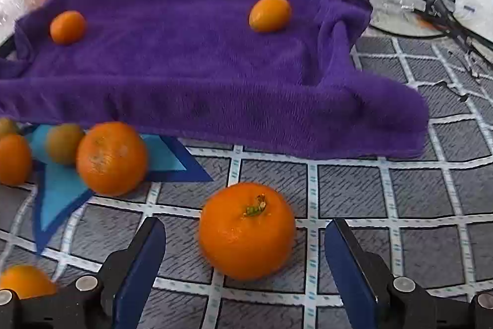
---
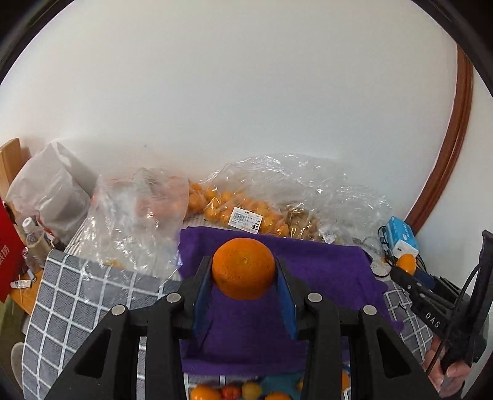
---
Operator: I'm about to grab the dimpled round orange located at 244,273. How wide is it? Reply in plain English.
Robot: Something like 37 millimetres.
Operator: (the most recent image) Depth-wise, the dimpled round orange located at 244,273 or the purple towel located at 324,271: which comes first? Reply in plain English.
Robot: Closer: the dimpled round orange
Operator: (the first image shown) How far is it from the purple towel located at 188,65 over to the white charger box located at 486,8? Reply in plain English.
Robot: About 353 millimetres apart.
